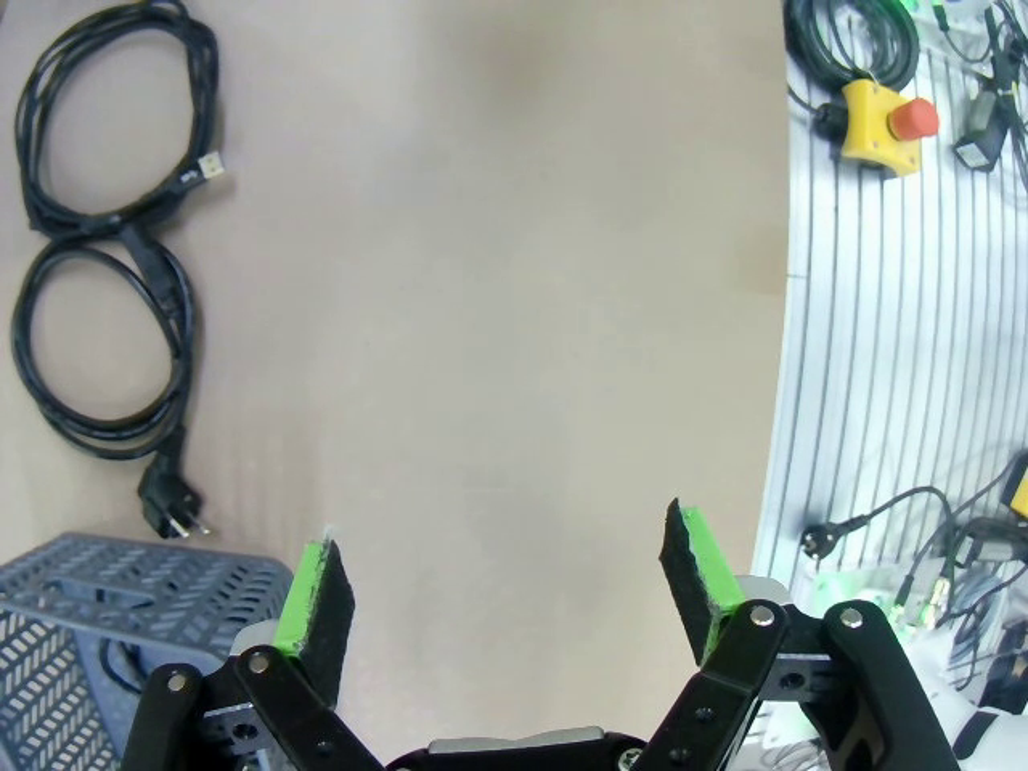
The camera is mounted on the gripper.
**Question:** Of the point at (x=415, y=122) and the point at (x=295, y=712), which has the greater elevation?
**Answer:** point at (x=295, y=712)

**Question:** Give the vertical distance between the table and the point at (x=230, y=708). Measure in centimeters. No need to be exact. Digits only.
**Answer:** 25

